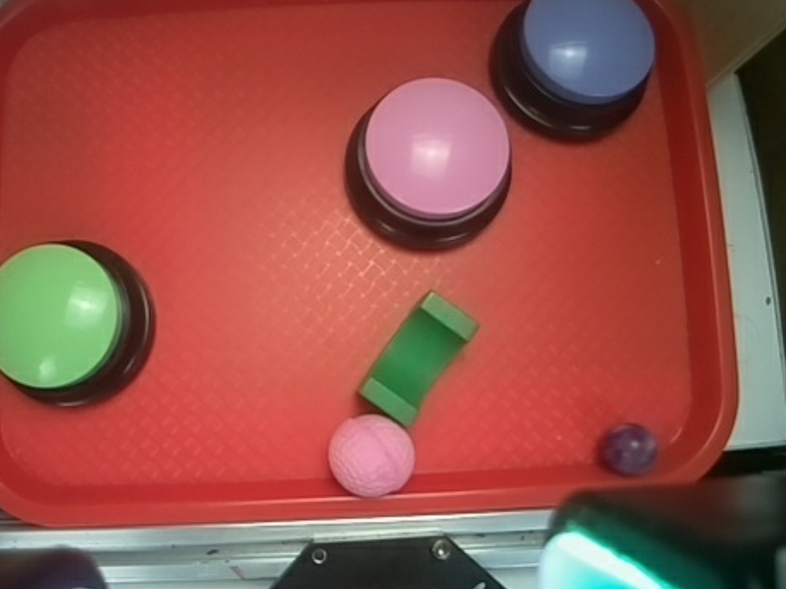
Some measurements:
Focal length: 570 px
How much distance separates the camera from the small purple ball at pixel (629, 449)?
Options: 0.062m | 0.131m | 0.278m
0.278m
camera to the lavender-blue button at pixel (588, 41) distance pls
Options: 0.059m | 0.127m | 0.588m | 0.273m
0.273m
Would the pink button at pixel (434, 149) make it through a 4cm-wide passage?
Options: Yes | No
No
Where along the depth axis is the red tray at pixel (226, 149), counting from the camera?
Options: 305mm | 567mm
305mm
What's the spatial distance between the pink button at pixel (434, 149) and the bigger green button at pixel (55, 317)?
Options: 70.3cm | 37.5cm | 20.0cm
20.0cm
